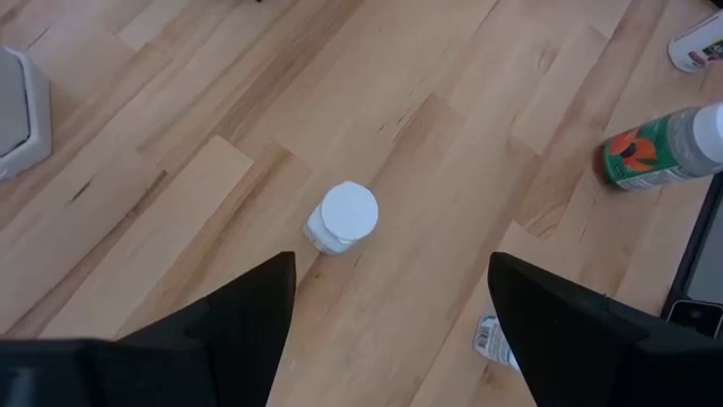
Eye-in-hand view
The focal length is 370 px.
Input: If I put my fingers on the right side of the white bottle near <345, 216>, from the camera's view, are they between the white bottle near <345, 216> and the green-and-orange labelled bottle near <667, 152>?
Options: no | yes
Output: yes
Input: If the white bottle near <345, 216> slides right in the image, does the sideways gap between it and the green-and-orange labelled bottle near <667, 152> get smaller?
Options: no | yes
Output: yes
